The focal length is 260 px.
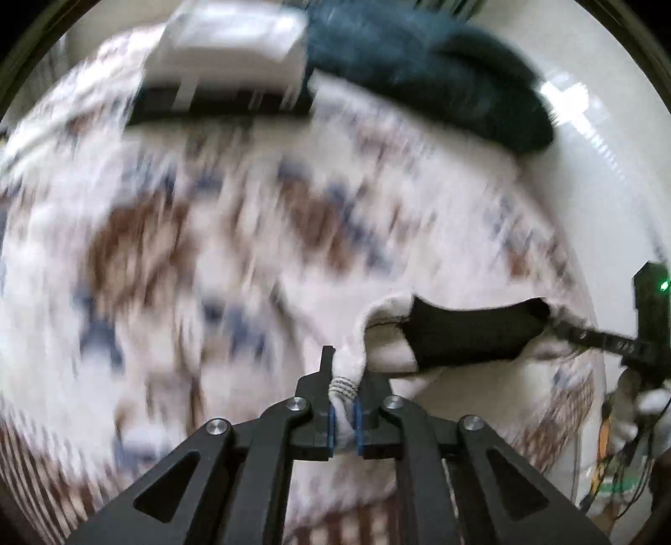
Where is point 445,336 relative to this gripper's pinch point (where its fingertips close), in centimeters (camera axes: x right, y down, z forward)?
(6.3, -0.5, 0.8)

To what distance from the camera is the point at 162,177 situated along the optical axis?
0.232 metres

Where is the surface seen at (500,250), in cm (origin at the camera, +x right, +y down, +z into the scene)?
(27.7, -5.7, 37.1)

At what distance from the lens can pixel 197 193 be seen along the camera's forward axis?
0.240m

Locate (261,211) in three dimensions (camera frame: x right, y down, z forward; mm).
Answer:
(-81, -78, 259)

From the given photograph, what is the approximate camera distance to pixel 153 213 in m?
0.212

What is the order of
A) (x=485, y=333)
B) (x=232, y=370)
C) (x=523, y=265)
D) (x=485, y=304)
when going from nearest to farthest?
(x=485, y=333), (x=232, y=370), (x=485, y=304), (x=523, y=265)

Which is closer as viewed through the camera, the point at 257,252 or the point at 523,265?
the point at 257,252

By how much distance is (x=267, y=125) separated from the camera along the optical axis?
0.321 meters

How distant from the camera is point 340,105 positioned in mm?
402

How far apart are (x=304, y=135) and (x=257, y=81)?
0.117 metres

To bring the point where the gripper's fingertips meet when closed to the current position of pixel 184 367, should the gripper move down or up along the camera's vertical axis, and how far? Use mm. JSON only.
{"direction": "down", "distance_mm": 31}

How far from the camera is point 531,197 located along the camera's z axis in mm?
554

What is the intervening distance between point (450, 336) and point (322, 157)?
0.956 ft

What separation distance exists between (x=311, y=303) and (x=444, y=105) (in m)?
0.510

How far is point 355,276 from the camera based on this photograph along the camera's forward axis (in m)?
0.262

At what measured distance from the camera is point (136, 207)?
20.7 cm

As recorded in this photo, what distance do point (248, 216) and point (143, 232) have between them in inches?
4.52

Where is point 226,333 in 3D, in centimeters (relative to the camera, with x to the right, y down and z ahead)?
(-9.1, 4.0, 19.5)

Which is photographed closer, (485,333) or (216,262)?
(485,333)

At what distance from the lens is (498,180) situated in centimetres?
49.2

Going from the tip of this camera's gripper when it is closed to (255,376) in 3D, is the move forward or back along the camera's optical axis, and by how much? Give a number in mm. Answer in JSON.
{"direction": "forward", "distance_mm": 57}

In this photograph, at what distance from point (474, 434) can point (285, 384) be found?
0.530ft

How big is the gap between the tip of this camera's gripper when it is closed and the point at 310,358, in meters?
0.079

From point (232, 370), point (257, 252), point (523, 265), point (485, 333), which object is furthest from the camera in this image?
point (523, 265)

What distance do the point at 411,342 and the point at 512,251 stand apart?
0.385 m
